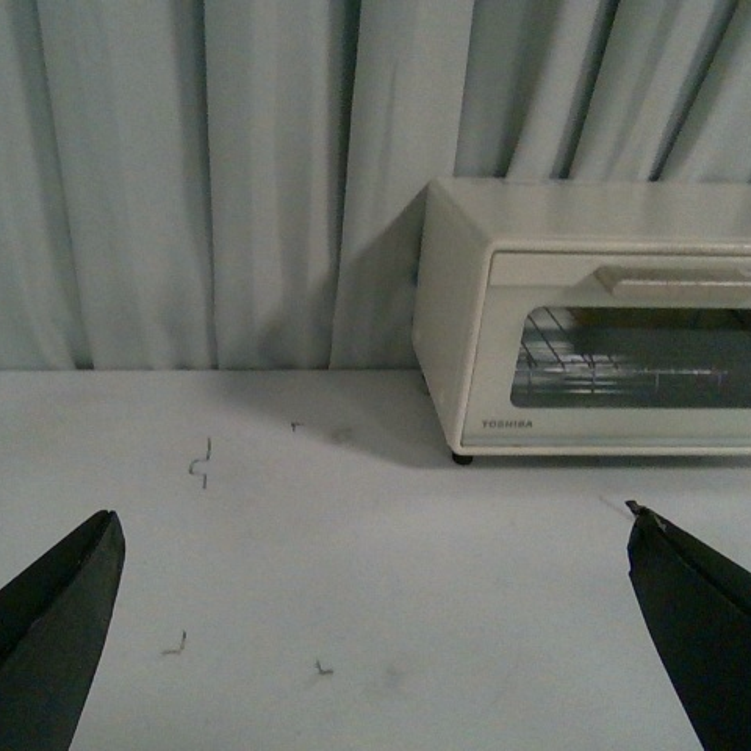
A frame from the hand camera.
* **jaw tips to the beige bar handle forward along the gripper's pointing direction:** 31.3 cm
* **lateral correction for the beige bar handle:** 26.4 cm right
